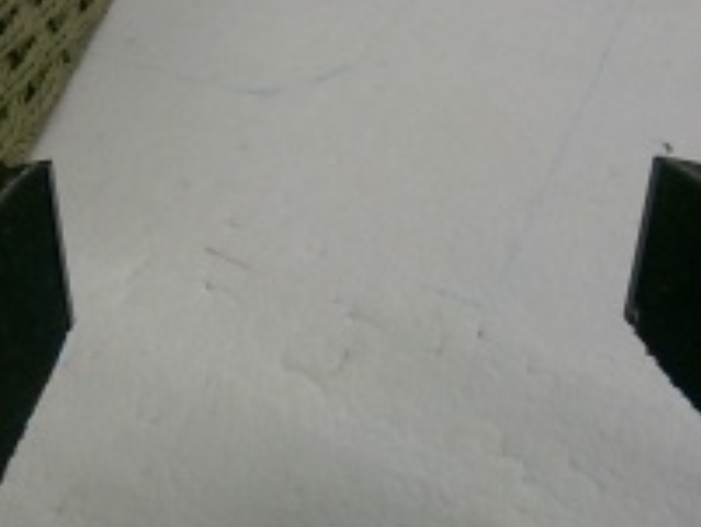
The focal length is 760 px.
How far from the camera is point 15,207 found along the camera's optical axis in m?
0.090

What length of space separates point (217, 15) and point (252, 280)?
135mm

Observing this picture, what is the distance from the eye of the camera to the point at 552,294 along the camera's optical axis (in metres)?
0.176

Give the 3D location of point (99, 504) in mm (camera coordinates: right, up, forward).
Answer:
(-46, -44, 135)

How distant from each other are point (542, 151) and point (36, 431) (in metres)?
0.148

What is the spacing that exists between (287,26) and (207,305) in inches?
5.24

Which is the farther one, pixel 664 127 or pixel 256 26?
pixel 256 26

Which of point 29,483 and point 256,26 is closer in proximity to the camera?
point 29,483

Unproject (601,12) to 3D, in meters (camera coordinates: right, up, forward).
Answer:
(0.089, 0.090, 0.275)

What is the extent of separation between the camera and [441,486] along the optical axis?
0.141 meters

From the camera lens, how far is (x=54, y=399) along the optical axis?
151 millimetres

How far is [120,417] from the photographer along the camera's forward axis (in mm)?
148

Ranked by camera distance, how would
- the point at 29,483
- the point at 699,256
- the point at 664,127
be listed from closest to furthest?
1. the point at 699,256
2. the point at 29,483
3. the point at 664,127

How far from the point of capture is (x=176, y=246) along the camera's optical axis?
0.184m

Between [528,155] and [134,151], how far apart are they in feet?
0.362

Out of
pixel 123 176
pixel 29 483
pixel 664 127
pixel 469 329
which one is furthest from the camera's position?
pixel 664 127

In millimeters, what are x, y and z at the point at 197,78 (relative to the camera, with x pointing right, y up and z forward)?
(-50, 59, 240)

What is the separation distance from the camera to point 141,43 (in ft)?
0.837

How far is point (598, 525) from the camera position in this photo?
0.449 feet

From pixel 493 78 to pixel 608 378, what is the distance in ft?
0.382

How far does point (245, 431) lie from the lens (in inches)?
5.80

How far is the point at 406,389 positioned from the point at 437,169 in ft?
0.243

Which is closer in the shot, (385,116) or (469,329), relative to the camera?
(469,329)
